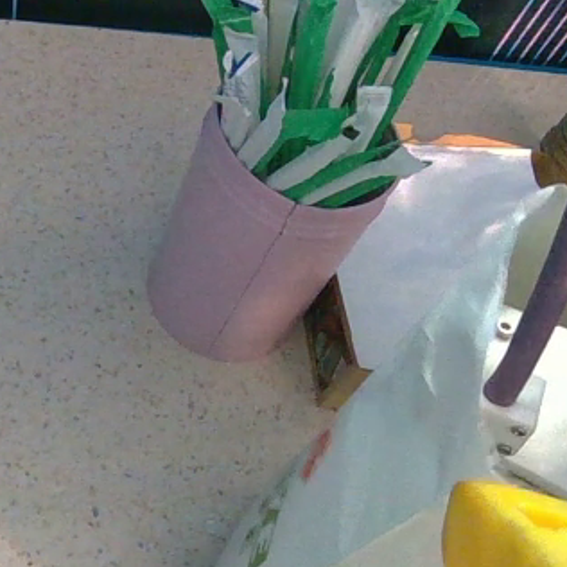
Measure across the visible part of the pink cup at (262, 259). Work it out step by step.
Real size ~ 9.3 cm
Edges: (171, 213), (320, 288)
Size in pixels = sqrt((320 - 171)**2 + (288 - 213)**2) = 167 px
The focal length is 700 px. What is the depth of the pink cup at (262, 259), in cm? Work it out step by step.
Distance from the camera = focal length * real size / size in pixels = 700 * 9.3 / 167 = 39.0 cm
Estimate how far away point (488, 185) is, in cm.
54.0
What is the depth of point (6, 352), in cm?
40.9
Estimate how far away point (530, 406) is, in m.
0.175
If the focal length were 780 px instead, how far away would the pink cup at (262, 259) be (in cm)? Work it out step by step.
Distance from the camera = focal length * real size / size in pixels = 780 * 9.3 / 167 = 43.4 cm
